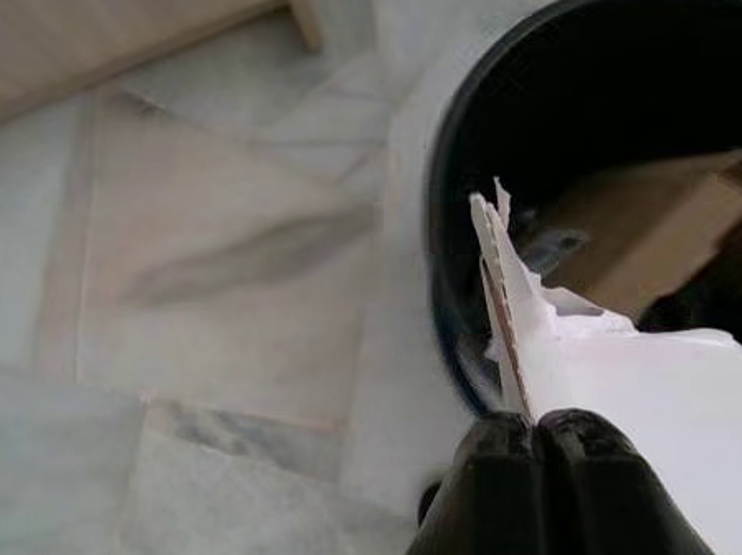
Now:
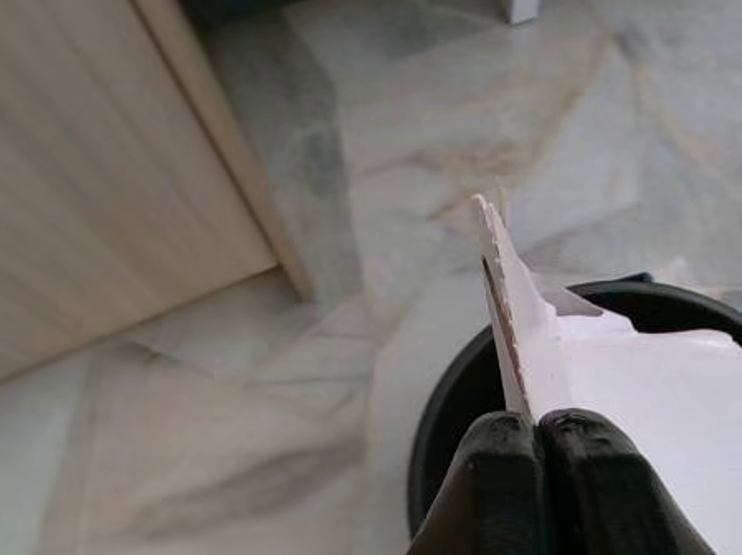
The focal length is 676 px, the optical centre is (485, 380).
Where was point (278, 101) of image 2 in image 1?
out of view
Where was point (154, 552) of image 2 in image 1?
[159, 315]
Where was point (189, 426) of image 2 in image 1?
[190, 188]
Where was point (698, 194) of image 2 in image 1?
out of view
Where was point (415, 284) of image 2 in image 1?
[436, 40]
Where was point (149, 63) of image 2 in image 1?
out of view
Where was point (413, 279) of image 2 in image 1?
[434, 35]
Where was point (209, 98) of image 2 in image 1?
out of view
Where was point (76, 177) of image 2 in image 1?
out of view
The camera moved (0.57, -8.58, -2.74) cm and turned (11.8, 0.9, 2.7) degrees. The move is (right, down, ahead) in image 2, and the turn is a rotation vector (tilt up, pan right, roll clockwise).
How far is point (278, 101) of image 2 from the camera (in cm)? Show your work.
Same point in image 1: out of view, so can't triangulate
Depth by eye ~ 82.7 cm
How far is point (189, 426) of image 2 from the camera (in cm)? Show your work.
Same point in image 1: (190, 188)
Lens distortion: small
Corrected for the turn = (190, 188) rotated by (-11.8, -0.9, -2.7) degrees = (182, 345)
Shift in y = 345 - 426 = -81 px
Pixels from centre = 345 - 380 = -35 px
Depth = (focal length * move down - pixels from centre * move ahead) / shift = (676 * (-8.58) - (-35) * (-2.74)) / (-81) = (-5800.08 - 95.9) / (-81) = -5895.98 / (-81) = 72.8 cm
